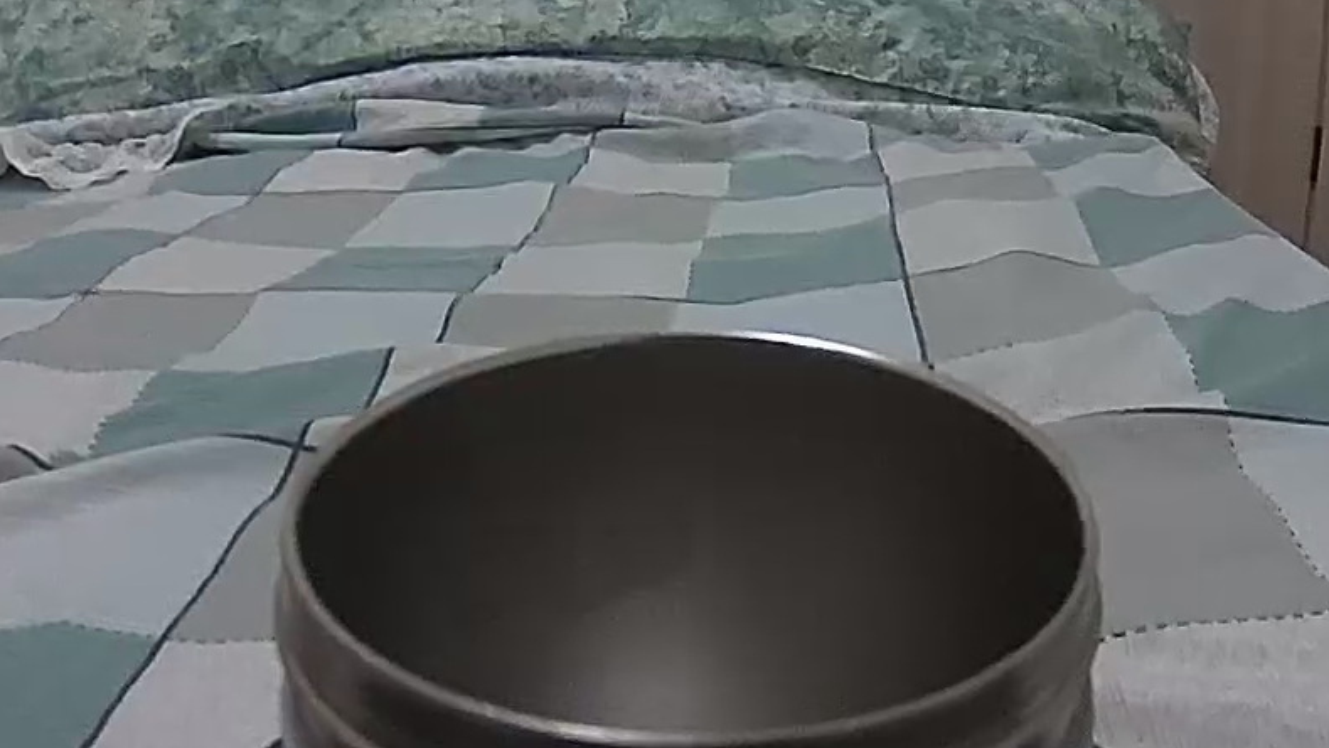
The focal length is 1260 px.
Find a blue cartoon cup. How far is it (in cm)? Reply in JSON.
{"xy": [689, 659], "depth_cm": 13.4}
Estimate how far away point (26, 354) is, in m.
0.475
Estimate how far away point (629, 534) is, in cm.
13.2
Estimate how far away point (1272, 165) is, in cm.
204.8
